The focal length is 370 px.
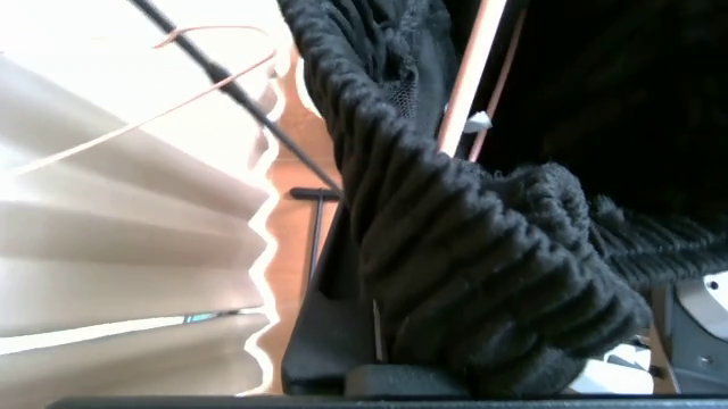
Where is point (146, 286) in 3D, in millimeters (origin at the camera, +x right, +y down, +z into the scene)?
(-450, 176, 765)

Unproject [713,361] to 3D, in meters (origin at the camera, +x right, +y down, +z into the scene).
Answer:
(0.290, 0.132, 0.301)

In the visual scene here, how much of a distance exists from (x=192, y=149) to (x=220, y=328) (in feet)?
1.659

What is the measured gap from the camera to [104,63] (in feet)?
2.008

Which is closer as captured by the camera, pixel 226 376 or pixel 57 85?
pixel 57 85

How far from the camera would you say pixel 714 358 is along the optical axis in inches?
11.88

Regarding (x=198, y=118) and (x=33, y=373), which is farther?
(x=198, y=118)

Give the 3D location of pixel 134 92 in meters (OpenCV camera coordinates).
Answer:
(-0.421, -0.205, 0.680)

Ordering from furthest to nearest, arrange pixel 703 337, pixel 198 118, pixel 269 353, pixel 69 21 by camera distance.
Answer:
pixel 269 353 > pixel 198 118 > pixel 69 21 > pixel 703 337

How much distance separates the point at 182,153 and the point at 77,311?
1.188ft

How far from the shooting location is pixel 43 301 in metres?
0.566

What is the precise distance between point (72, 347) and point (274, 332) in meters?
0.715

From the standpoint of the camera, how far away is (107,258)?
0.670 metres

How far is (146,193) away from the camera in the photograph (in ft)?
2.424

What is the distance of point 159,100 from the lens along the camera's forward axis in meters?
0.739

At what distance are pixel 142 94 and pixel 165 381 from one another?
639mm

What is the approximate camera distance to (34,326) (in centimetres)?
55.7

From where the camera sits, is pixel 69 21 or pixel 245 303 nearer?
pixel 69 21

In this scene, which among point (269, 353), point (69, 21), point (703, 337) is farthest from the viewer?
point (269, 353)

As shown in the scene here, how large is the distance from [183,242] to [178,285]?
0.102m

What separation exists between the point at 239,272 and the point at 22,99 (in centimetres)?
70.2

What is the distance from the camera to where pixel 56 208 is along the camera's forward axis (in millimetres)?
571

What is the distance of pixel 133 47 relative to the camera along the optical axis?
656 millimetres
